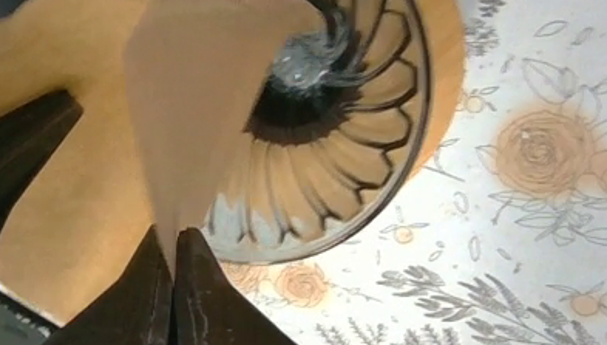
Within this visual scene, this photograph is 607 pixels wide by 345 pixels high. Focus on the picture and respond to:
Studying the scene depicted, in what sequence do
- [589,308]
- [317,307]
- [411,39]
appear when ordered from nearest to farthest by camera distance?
[411,39]
[589,308]
[317,307]

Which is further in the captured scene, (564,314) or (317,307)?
(317,307)

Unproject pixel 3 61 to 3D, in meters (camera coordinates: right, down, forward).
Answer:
(-0.056, -0.021, 0.117)

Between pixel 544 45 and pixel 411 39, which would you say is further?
pixel 544 45

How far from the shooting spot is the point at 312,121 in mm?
245

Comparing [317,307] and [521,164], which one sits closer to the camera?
[521,164]

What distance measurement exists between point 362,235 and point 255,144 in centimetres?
13.7

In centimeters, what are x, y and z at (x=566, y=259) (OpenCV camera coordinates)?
(12.3, 4.1, 34.8)

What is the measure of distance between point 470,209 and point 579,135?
6.0 cm

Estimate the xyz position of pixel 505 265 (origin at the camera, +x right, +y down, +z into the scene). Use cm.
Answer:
(9.7, 4.6, 35.5)

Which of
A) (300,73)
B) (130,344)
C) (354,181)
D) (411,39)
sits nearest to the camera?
(130,344)

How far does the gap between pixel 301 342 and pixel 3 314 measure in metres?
0.209

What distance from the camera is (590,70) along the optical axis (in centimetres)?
32.3

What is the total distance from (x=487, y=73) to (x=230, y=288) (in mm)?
258

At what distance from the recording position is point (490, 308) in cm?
36.3

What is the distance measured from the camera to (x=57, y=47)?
12.7 centimetres

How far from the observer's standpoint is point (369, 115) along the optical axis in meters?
0.214

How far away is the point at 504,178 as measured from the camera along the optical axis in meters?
0.344

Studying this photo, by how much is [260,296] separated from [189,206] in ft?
0.858

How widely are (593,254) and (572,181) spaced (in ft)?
0.121

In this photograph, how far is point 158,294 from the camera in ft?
0.321

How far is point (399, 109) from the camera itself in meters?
0.195

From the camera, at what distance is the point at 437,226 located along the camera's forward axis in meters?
0.358
